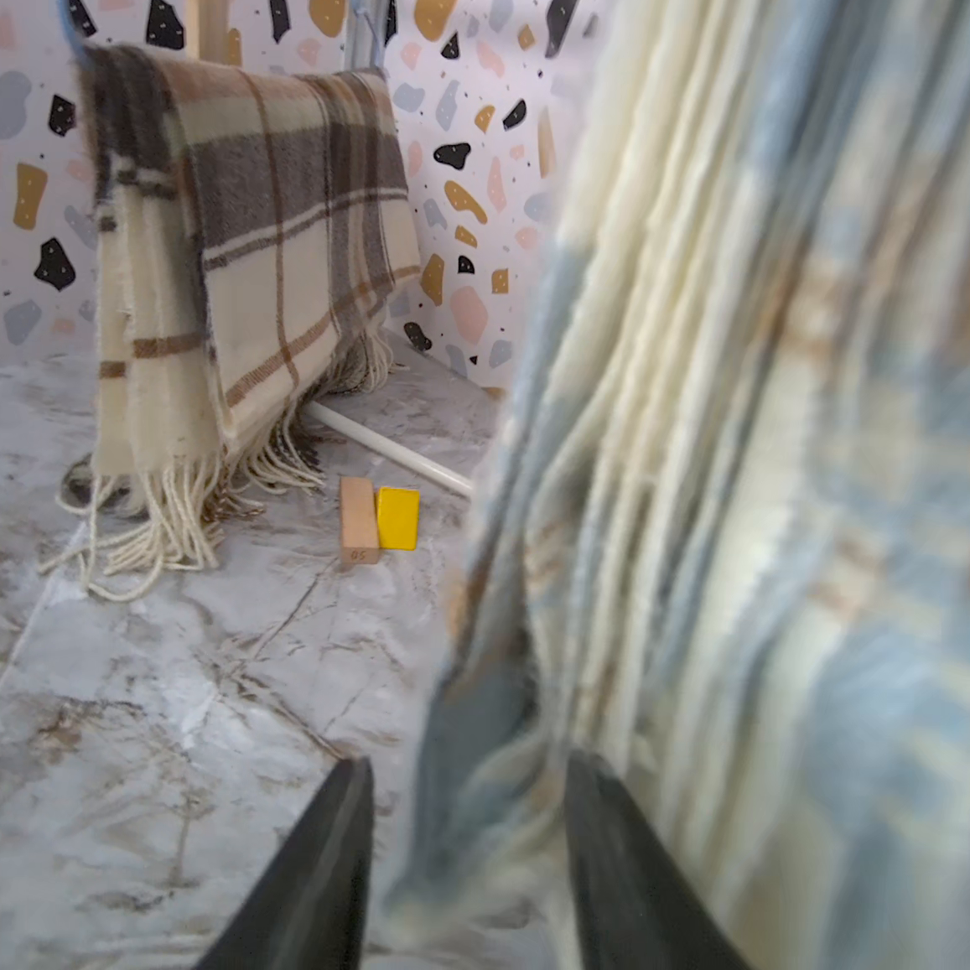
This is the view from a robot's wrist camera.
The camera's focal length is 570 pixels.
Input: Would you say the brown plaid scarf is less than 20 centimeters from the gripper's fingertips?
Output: no
